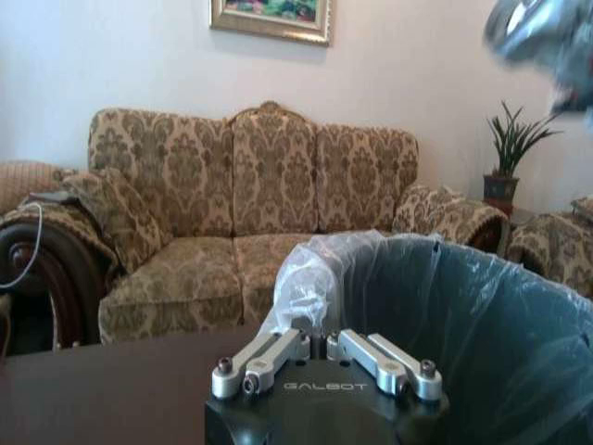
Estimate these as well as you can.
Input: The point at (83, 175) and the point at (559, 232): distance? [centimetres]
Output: 209.0 centimetres.
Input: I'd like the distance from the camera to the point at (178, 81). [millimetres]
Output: 1890 millimetres.
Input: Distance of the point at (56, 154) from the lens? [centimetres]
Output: 176.0 centimetres.
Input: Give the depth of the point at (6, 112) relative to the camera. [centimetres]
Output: 166.3 centimetres.
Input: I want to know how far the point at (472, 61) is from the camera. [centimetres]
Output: 249.6 centimetres.
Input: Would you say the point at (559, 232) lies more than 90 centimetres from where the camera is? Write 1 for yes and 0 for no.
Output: 1
